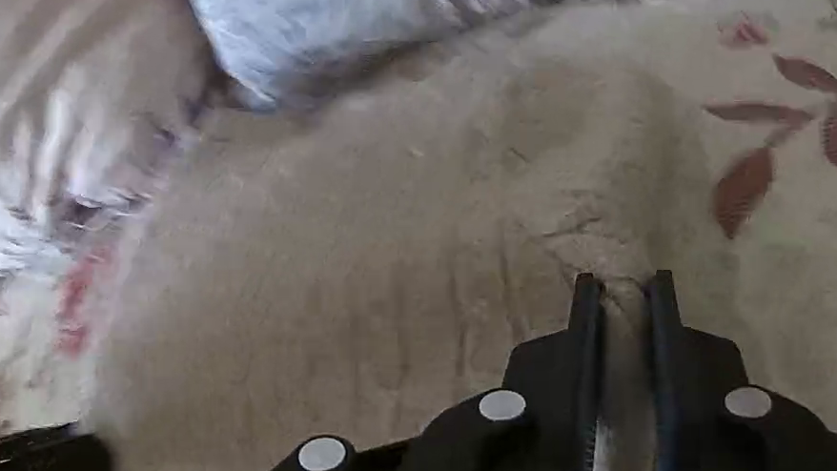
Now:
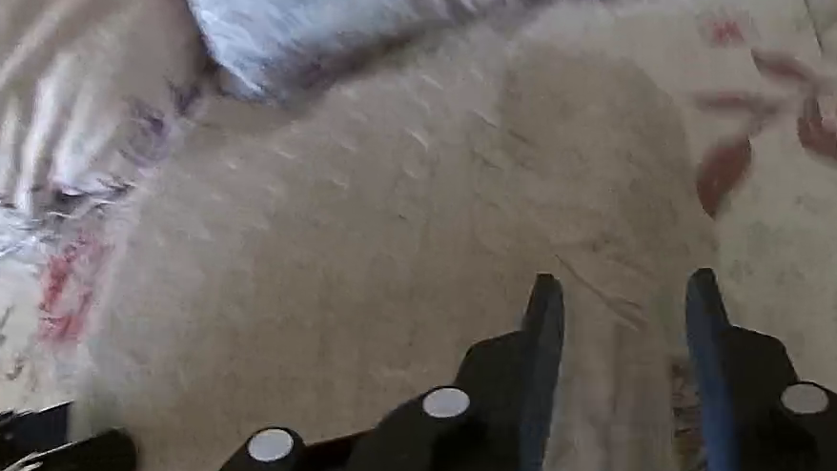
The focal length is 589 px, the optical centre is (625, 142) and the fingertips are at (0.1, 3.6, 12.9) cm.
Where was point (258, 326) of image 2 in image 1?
[255, 343]
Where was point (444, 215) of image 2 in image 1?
[444, 230]
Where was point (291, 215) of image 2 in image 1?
[292, 229]
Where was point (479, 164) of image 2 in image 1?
[481, 178]
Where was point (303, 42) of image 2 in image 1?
[310, 51]
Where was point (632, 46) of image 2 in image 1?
[648, 51]
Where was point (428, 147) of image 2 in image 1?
[429, 160]
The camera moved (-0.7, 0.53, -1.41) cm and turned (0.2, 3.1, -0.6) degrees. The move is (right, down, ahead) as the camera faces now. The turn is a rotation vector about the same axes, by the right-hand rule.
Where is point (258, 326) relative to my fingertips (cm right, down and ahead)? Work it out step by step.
Match in image 1: (255, 343)
Lens distortion: too large to triangulate
Depth by eye: about 14.8 cm
Right of the camera: about -11.2 cm
Down from the camera: about 5.6 cm
Offset = (right, down, depth) - fingertips = (-11.2, 5.6, 14.8) - (0.1, 3.6, 12.9) = (-11.3, 2.0, 1.9) cm
Between the fingers? no
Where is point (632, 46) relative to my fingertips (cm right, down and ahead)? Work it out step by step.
Match in image 1: (648, 51)
Lens distortion: small
Corrected for the turn = (648, 51) rotated by (-0.2, -3.1, 0.6) degrees = (617, 53)
Disparity in x = 617 - 632 = -15 px
Pixels from centre = 617 - 625 = -8 px
Depth = (focal length * move right - pixels from centre * move ahead) / disparity = (589 * (-0.7) - (-8) * (-1.41)) / (-15) = (-412.3 - 11.28) / (-15) = -423.58 / (-15) = 28.2 cm
Right of the camera = (x - centre x) * depth / focal length = (632 - 625) * 28.2 / 589 = 0.3 cm
Down from the camera = (y - centre y) * depth / focal length = (46 - 142) * 28.2 / 589 = -4.6 cm
Offset = (right, down, depth) - fingertips = (0.3, -4.6, 28.2) - (0.1, 3.6, 12.9) = (0.2, -8.2, 15.3) cm
Between the fingers? no
